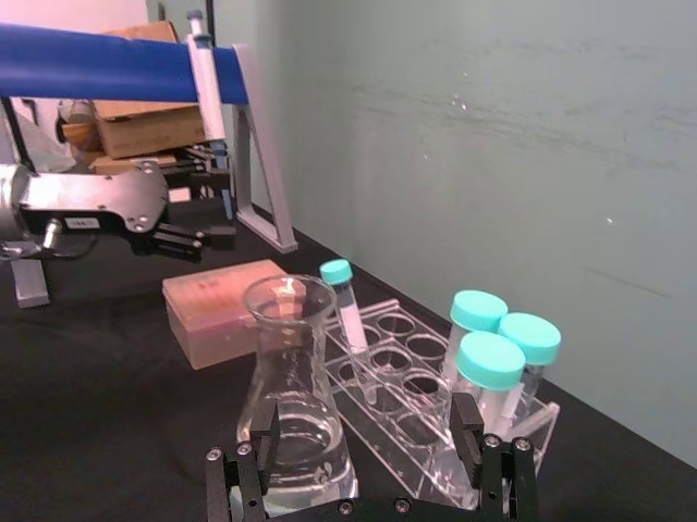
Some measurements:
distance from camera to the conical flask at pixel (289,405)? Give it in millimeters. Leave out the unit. 216
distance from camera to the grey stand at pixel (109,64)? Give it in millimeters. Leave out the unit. 453
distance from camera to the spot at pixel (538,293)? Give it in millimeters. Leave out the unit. 783
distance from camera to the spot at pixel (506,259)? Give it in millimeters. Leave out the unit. 821
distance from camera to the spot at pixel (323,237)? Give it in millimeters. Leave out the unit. 1357
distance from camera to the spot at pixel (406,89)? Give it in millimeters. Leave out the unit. 933
